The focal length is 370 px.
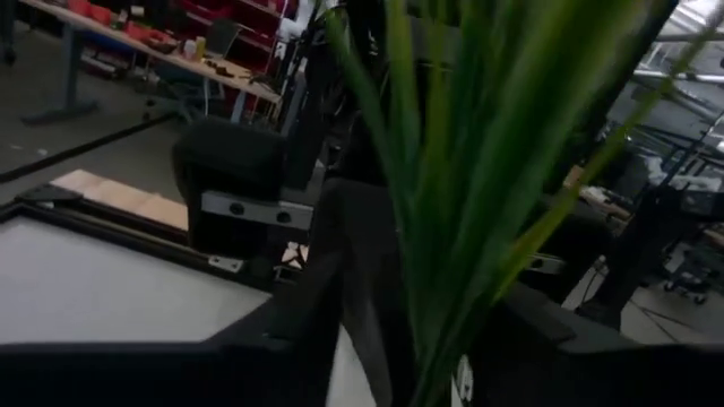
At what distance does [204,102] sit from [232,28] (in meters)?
0.677

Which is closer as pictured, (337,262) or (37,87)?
(337,262)

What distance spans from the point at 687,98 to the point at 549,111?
18.419 feet

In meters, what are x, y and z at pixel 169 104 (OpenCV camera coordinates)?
(-1.936, -1.014, 3.606)

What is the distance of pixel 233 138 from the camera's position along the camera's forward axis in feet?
0.511

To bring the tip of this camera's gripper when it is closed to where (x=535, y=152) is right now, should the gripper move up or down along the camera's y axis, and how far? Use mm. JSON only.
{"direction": "up", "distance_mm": 30}

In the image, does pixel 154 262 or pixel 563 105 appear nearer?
pixel 563 105

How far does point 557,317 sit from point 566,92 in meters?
0.042

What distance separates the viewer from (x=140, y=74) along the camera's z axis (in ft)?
13.685

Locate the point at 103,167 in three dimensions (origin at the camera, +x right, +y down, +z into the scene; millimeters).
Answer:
(-1685, -252, 2343)

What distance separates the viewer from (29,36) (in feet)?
12.678

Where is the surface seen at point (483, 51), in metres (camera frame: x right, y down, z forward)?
(0.024, -0.032, 0.074)

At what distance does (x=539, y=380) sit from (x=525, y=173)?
0.038 meters

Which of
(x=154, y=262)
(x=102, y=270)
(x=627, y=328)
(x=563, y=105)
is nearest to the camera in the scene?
(x=563, y=105)

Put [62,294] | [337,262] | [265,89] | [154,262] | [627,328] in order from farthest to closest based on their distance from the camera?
[627,328] > [265,89] > [154,262] > [62,294] > [337,262]

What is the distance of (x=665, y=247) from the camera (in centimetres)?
61.5

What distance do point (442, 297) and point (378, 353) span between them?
32 millimetres

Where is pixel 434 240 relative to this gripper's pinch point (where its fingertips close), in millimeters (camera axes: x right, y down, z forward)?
(6, -11, -23)

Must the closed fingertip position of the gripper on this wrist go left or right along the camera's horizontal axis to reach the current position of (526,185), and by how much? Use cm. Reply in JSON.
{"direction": "right", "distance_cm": 2.3}

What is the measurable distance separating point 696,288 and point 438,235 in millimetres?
6096

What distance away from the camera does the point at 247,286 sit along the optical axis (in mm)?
609

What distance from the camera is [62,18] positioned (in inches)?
90.09

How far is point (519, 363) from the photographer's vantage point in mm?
68

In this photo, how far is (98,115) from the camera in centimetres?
298.6

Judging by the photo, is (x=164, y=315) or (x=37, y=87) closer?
(x=164, y=315)

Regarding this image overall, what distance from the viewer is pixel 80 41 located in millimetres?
2694

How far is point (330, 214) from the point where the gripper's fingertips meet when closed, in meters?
0.043
